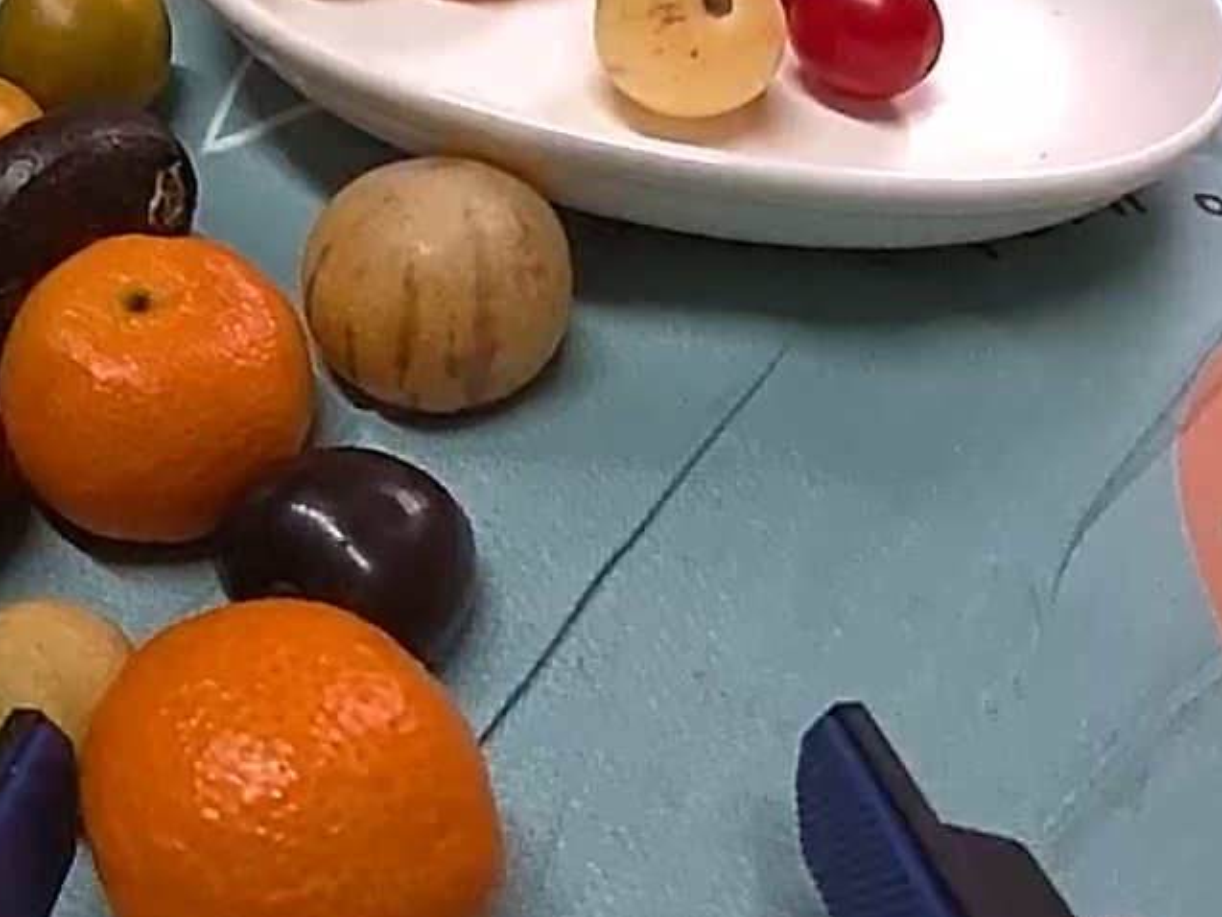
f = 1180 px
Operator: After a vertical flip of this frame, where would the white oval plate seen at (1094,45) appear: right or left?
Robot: Right
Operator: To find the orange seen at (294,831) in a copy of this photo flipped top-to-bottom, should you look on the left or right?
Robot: Left
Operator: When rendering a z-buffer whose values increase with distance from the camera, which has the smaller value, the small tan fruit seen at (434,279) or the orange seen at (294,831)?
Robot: The orange
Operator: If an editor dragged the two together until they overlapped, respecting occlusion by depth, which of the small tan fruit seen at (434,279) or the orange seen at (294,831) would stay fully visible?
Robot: The orange
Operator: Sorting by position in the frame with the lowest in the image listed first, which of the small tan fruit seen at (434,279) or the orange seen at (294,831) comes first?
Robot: The orange
